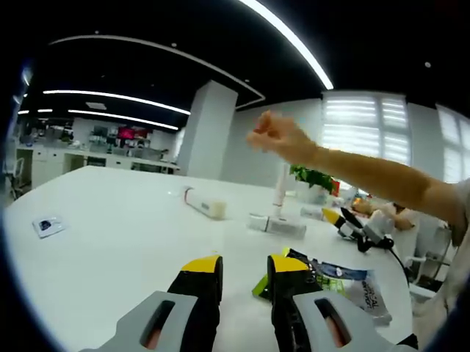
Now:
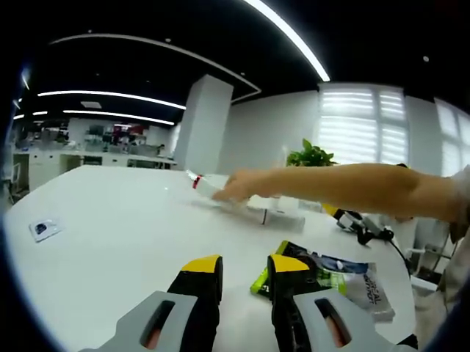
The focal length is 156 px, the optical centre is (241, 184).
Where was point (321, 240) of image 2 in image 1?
[321, 247]
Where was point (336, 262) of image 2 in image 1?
[336, 269]
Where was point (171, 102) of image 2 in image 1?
[176, 107]
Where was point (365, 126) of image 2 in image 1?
[368, 134]
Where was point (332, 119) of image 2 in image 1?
[335, 128]
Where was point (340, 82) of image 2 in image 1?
[343, 90]
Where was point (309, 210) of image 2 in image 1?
[311, 218]
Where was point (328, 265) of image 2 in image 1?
[328, 272]
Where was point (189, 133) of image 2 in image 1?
[193, 138]
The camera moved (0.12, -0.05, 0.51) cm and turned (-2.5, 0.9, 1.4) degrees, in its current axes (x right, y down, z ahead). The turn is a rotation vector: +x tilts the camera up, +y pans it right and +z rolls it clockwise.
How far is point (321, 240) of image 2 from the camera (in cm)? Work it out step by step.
Same point in image 1: (321, 247)
Lens distortion: too large to triangulate
Depth by eye ≈ 25.0 cm
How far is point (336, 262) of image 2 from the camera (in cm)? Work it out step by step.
Same point in image 1: (336, 269)
Lens distortion: too large to triangulate
Depth by eye ≈ 16.3 cm
